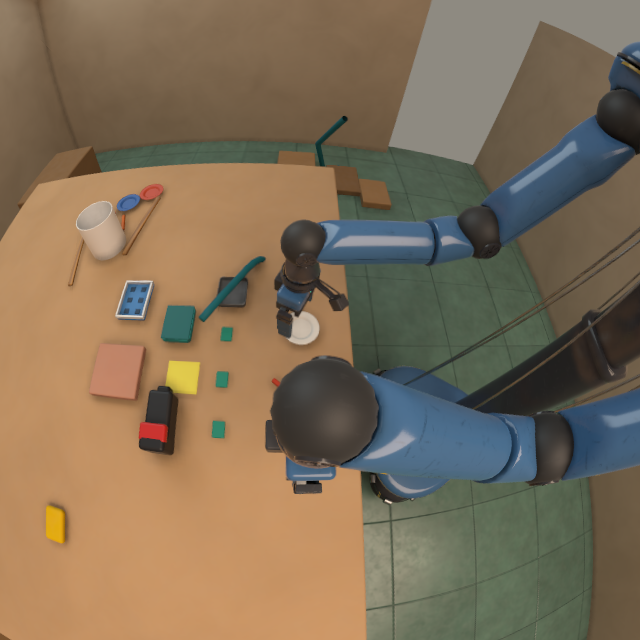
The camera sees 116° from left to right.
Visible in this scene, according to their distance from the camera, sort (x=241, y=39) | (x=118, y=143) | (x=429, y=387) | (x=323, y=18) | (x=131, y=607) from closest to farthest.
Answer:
(x=131, y=607), (x=429, y=387), (x=323, y=18), (x=241, y=39), (x=118, y=143)

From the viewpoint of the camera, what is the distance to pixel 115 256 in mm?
849

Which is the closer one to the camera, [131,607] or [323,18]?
[131,607]

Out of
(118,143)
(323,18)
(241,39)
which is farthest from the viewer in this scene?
(118,143)

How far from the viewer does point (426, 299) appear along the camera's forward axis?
185.6 centimetres

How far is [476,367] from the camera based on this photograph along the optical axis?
166.6 cm

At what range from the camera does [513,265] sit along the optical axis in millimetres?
2152

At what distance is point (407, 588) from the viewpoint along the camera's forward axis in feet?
3.444

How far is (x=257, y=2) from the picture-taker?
140.5 cm

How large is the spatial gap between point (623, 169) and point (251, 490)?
2443mm

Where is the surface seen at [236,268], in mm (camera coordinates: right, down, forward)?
(-239, -148, 876)

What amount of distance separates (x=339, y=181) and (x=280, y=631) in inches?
99.08

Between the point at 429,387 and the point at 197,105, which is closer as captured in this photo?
the point at 429,387

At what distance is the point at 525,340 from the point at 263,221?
6.003 ft

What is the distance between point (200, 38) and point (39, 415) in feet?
8.579

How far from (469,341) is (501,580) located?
142.0 centimetres

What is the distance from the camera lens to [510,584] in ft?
3.412

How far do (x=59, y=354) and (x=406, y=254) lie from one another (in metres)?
0.911

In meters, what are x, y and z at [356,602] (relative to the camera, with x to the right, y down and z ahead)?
(0.080, 0.616, 0.490)

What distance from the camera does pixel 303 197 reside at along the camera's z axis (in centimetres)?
106.3

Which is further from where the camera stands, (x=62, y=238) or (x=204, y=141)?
(x=204, y=141)

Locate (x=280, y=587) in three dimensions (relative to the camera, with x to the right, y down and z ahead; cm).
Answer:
(-8.4, 56.6, 49.6)

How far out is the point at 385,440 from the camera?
0.201m
